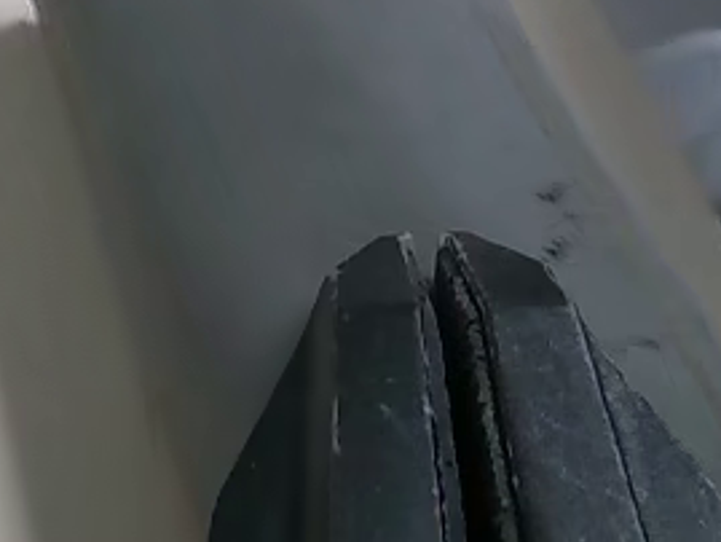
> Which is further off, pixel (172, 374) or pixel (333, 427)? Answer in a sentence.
Between pixel (172, 374) and pixel (333, 427), the greater distance from the camera belongs to pixel (172, 374).
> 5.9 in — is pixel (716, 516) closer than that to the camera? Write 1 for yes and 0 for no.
1
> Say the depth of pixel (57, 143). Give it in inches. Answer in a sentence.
In this image, the depth of pixel (57, 143) is roughly 5.5 in.
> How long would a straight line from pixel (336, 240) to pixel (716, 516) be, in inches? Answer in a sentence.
The real-world distance between pixel (336, 240) and pixel (716, 516) is approximately 1.9 in.
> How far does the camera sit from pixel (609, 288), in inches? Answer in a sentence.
The distance from the camera to pixel (609, 288) is 4.5 in.
